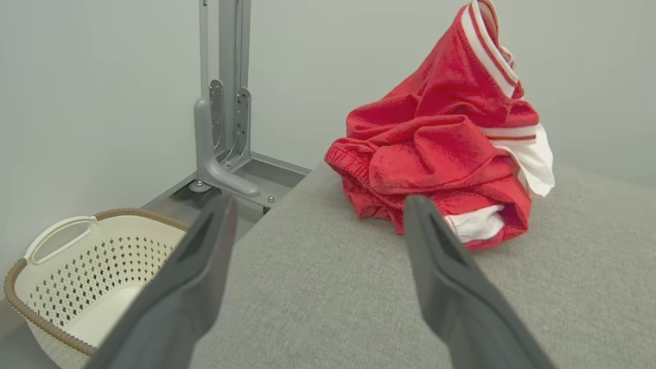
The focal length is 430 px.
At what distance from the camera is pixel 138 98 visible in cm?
71.5

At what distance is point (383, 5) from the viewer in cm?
80.0

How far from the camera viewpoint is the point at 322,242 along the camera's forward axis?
0.35m

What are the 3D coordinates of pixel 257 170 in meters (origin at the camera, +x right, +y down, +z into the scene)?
(-0.174, -0.035, 1.047)

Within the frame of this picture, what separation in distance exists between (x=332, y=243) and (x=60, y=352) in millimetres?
402

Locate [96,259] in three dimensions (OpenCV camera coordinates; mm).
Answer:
(-384, 125, 678)

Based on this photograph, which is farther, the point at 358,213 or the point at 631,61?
the point at 631,61

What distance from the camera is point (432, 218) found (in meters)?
0.10

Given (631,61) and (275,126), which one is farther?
(275,126)

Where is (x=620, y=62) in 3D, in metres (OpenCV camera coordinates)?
(0.480, -0.201, 0.706)

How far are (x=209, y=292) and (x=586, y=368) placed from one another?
27.6cm

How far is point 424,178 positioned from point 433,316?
0.828 ft

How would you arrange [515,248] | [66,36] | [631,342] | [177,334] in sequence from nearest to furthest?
[177,334]
[631,342]
[515,248]
[66,36]

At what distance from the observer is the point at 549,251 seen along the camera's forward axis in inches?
14.05

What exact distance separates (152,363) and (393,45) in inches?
32.72

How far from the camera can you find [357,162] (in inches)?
14.51

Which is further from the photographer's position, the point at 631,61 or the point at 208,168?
the point at 208,168

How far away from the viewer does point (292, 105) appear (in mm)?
966

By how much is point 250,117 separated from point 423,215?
37.98 inches

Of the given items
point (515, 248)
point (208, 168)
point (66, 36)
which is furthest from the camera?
point (208, 168)

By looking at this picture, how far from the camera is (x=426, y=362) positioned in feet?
0.86

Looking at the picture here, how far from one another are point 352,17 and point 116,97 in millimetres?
463

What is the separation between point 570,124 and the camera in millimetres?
776
